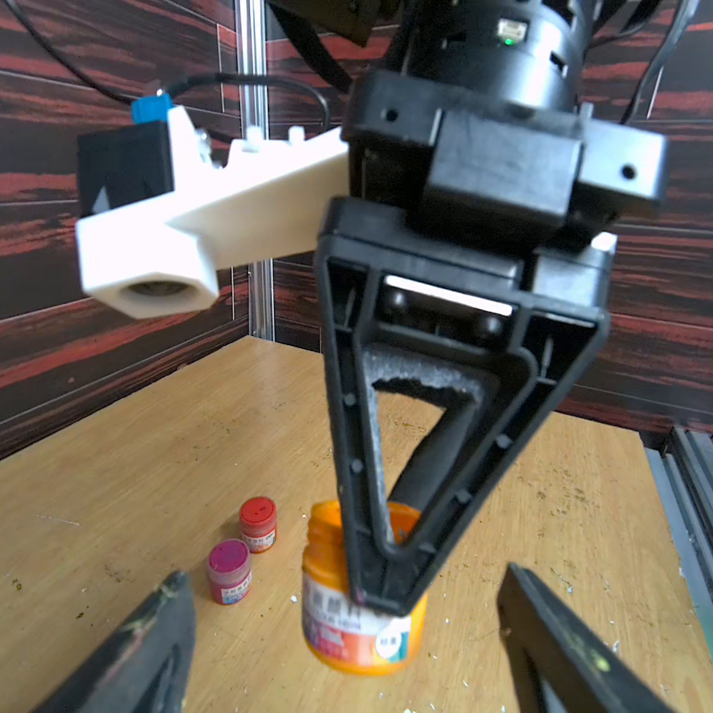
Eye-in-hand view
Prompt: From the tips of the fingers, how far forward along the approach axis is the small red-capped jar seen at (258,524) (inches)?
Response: Approx. 7.5 in.

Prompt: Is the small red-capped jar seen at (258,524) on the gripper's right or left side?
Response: Left!

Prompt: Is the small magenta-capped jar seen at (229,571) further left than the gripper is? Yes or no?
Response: yes

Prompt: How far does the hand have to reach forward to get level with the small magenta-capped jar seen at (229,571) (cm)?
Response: 14.3 cm forward.

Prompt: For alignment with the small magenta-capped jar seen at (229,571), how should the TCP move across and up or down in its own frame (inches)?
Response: Shift 3.4 in left and 7.3 in down.

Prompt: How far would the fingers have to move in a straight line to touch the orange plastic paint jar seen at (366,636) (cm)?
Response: I estimate 1.4 cm.

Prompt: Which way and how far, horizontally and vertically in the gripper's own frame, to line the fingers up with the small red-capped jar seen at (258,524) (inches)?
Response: Move 2.9 in left and 7.5 in down.

